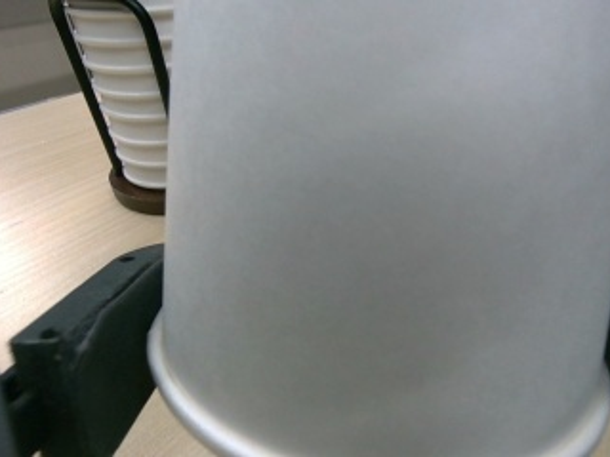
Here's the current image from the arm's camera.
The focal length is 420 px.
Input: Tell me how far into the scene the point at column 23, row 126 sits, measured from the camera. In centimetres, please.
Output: About 43 centimetres.
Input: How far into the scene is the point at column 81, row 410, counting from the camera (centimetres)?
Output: About 6 centimetres.
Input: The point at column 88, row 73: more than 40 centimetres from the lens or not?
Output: No.
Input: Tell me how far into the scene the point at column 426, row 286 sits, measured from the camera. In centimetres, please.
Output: About 5 centimetres.
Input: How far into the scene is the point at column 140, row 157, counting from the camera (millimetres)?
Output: About 269 millimetres.
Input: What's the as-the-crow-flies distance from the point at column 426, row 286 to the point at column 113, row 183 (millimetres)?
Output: About 287 millimetres.
